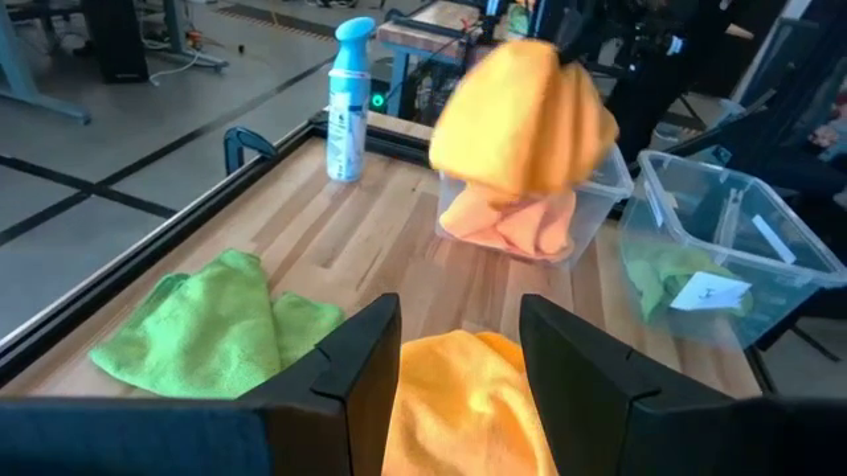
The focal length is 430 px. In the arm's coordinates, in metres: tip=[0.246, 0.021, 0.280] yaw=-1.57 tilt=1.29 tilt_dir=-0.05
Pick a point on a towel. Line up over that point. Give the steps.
Towel: pixel (522, 113)
Spot straight below the gripper: below the picture
Offset right in the picture ≈ 0.094 m
Offset up in the picture ≈ 0.338 m
Picture right, in the arm's axes = (cos(yaw), sin(yaw)) = (cos(-1.57), sin(-1.57)) = (0.001, -1.000)
Picture up, in the arm's axes = (-sin(yaw), cos(yaw)) = (1.000, 0.001)
Move = offset right * picture right + offset up * picture up = 0.094 * (0.001, -1.000) + 0.338 * (1.000, 0.001) = (0.338, -0.094) m
New position = tip + move = (0.246, 0.021) + (0.338, -0.094) = (0.584, -0.073) m
Length of the move = sqrt(0.338^2 + (-0.094)^2) = 0.351 m
Lined up before the move (within 0.02 m)? 0.351 >= 0.02, so no
